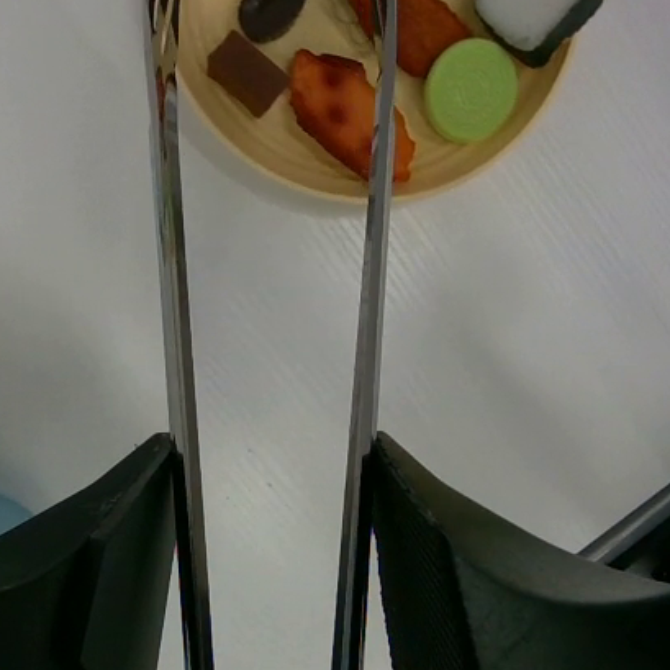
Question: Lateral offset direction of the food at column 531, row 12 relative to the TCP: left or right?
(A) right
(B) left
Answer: A

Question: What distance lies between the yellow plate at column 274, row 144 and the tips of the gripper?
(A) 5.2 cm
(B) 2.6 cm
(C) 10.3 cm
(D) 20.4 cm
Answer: D

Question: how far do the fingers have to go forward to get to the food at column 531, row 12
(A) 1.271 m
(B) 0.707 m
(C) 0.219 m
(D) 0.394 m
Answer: C

